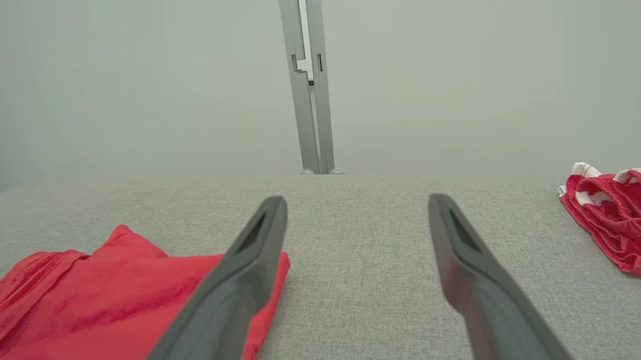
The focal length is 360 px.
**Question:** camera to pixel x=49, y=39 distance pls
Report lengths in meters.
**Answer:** 0.847

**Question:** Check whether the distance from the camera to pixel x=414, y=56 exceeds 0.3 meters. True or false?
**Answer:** True

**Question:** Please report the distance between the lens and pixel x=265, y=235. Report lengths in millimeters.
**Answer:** 96

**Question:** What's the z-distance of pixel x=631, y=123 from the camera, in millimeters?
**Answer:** 667

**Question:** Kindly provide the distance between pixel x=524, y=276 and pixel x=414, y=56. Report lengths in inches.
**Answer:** 20.8

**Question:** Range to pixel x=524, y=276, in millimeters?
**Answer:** 288

